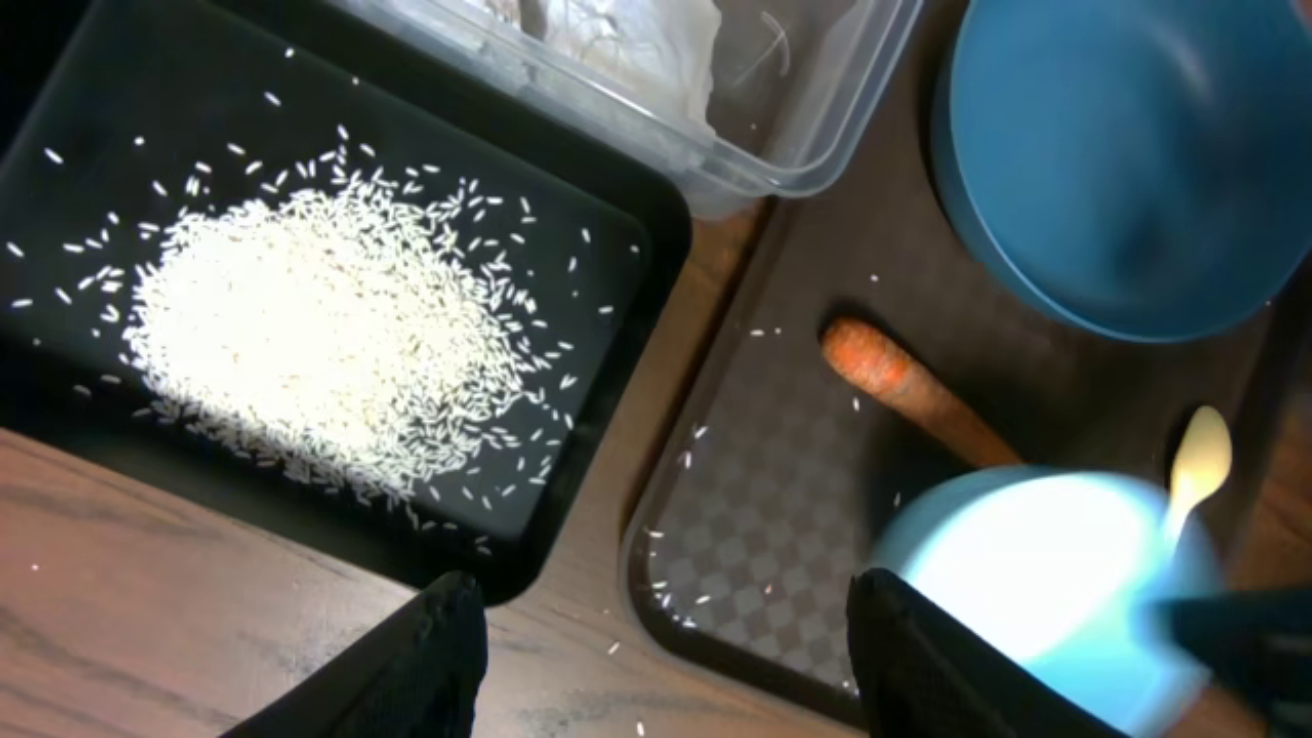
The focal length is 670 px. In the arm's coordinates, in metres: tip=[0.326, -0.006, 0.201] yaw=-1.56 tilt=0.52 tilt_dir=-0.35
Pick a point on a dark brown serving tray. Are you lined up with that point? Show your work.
Dark brown serving tray: pixel (767, 509)
Where the gripper would land: (564, 459)
Offset right in the image ≈ 0.097 m
Offset up in the image ≈ -0.025 m
Image right, in the arm's axes = (cos(yaw), sin(yaw)) = (cos(-1.56), sin(-1.56)) = (0.011, -1.000)
Image up, in the arm's axes = (-sin(yaw), cos(yaw)) = (1.000, 0.011)
Move = offset right × image right + offset up × image up = 0.097 × (0.011, -1.000) + (-0.025) × (1.000, 0.011) = (-0.024, -0.097) m
New position = tip + move = (0.326, -0.006) + (-0.024, -0.097) = (0.302, -0.103) m
Length of the move = √((-0.024)² + (-0.097)²) = 0.100 m
Lined up (within 0.02 m)? 0.100 ≥ 0.02, so no
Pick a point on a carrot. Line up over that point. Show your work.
Carrot: pixel (868, 359)
Where the gripper would land: (564, 459)
Offset right in the image ≈ 0.138 m
Offset up in the image ≈ 0.047 m
Image right, in the arm's axes = (cos(yaw), sin(yaw)) = (cos(-1.56), sin(-1.56)) = (0.011, -1.000)
Image up, in the arm's axes = (-sin(yaw), cos(yaw)) = (1.000, 0.011)
Move = offset right × image right + offset up × image up = 0.138 × (0.011, -1.000) + 0.047 × (1.000, 0.011) = (0.049, -0.137) m
New position = tip + move = (0.326, -0.006) + (0.049, -0.137) = (0.375, -0.143) m
Length of the move = √(0.049² + (-0.137)²) = 0.145 m
Lined up to begin with (within 0.02 m)? 0.145 ≥ 0.02, so no
